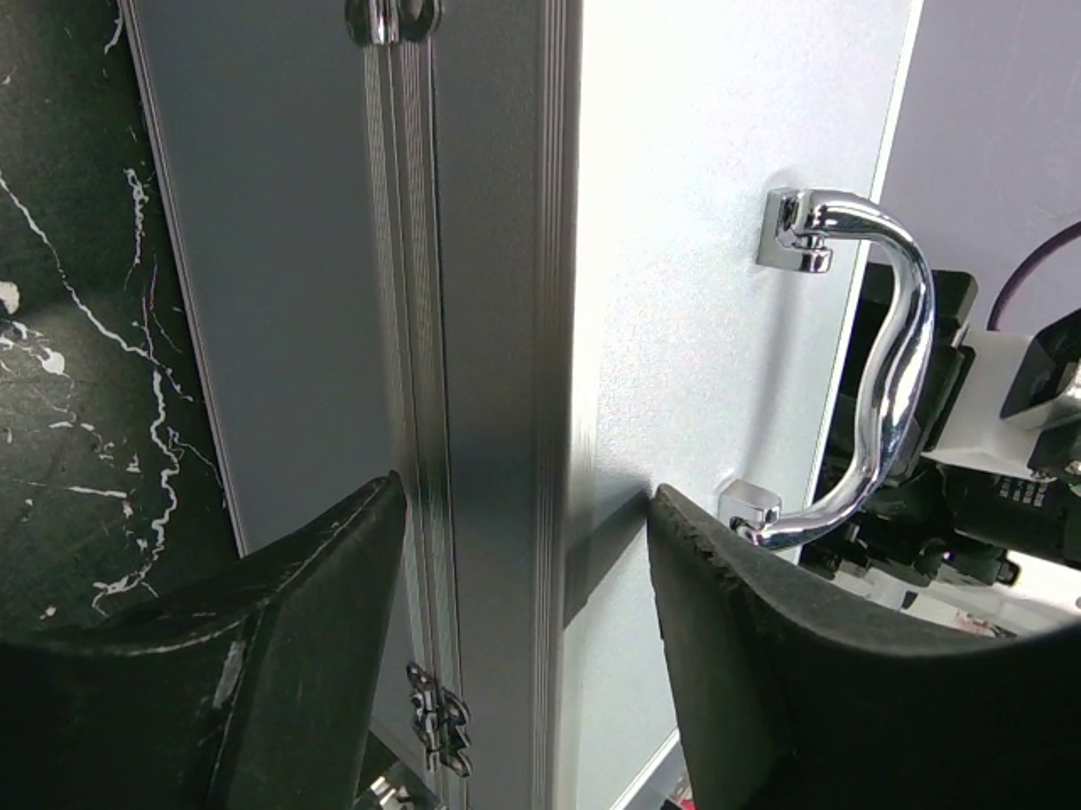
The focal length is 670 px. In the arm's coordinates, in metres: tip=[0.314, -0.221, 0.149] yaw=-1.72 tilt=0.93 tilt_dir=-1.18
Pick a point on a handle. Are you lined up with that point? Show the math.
Handle: at (880, 388)
Going straight down, the gripper lands at: (520, 493)
Error right in the image ≈ 0.079 m
Error up in the image ≈ 0.015 m
Image right, in the arm's axes = (cos(yaw), sin(yaw)) = (cos(-1.72), sin(-1.72)) = (-0.149, -0.989)
Image up, in the arm's axes = (-sin(yaw), cos(yaw)) = (0.989, -0.149)
Move = error right × image right + error up × image up = 0.079 × (-0.149, -0.989) + 0.015 × (0.989, -0.149) = (0.003, -0.080) m
New position = tip + move = (0.314, -0.221) + (0.003, -0.080) = (0.317, -0.301) m
Length of the move = √(0.003² + (-0.080)²) = 0.080 m
Lined up (within 0.02 m)? 0.080 ≥ 0.02, so no
